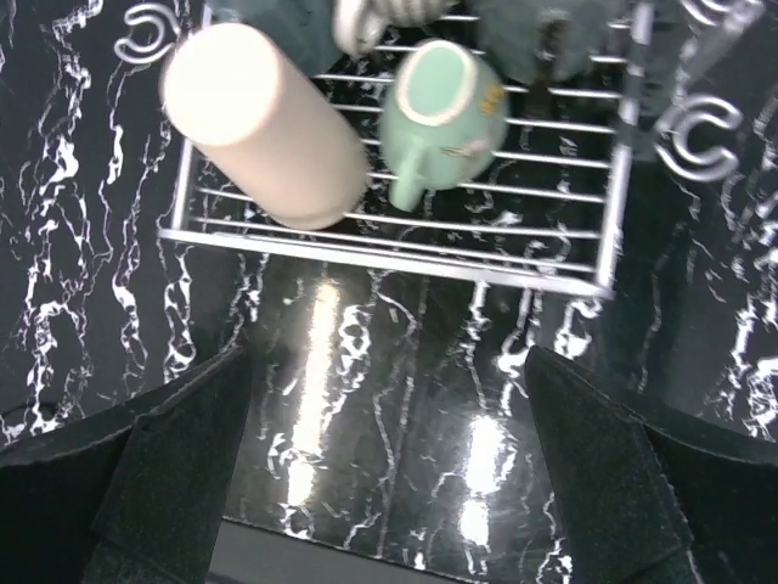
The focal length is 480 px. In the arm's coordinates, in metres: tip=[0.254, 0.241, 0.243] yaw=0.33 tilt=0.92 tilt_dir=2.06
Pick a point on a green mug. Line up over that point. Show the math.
Green mug: pixel (444, 116)
Spot straight below the gripper: (452, 332)
Offset right in the picture ≈ 0.006 m
Offset up in the picture ≈ 0.128 m
Picture right, in the arm's axes = (cos(yaw), sin(yaw)) = (cos(0.33), sin(0.33)) = (0.946, 0.324)
Picture up, in the arm's axes = (-sin(yaw), cos(yaw)) = (-0.324, 0.946)
Move = offset right × picture right + offset up × picture up = 0.006 × (0.946, 0.324) + 0.128 × (-0.324, 0.946) = (-0.036, 0.123) m
Target = tip + move = (0.254, 0.241) + (-0.036, 0.123) = (0.218, 0.364) m
Length of the move = √((-0.036)² + 0.123²) = 0.128 m
Already lined up (within 0.02 m)? 0.128 ≥ 0.02, so no
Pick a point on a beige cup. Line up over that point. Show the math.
Beige cup: pixel (236, 96)
Spot straight below the gripper: (452, 332)
Offset right in the picture ≈ -0.082 m
Offset up in the picture ≈ 0.115 m
Picture right, in the arm's axes = (cos(yaw), sin(yaw)) = (cos(0.33), sin(0.33)) = (0.946, 0.324)
Picture up, in the arm's axes = (-sin(yaw), cos(yaw)) = (-0.324, 0.946)
Move = offset right × picture right + offset up × picture up = -0.082 × (0.946, 0.324) + 0.115 × (-0.324, 0.946) = (-0.115, 0.082) m
Target = tip + move = (0.254, 0.241) + (-0.115, 0.082) = (0.139, 0.323) m
Length of the move = √((-0.115)² + 0.082²) = 0.141 m
Already lined up (within 0.02 m)? 0.141 ≥ 0.02, so no
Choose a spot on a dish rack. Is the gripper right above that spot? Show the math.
Dish rack: pixel (565, 252)
Spot straight below the gripper: (452, 332)
Offset right in the picture ≈ 0.087 m
Offset up in the picture ≈ 0.061 m
Picture right, in the arm's axes = (cos(yaw), sin(yaw)) = (cos(0.33), sin(0.33)) = (0.946, 0.324)
Picture up, in the arm's axes = (-sin(yaw), cos(yaw)) = (-0.324, 0.946)
Move = offset right × picture right + offset up × picture up = 0.087 × (0.946, 0.324) + 0.061 × (-0.324, 0.946) = (0.063, 0.086) m
Target = tip + move = (0.254, 0.241) + (0.063, 0.086) = (0.317, 0.327) m
Length of the move = √(0.063² + 0.086²) = 0.107 m
Lined up (within 0.02 m)? 0.107 ≥ 0.02, so no
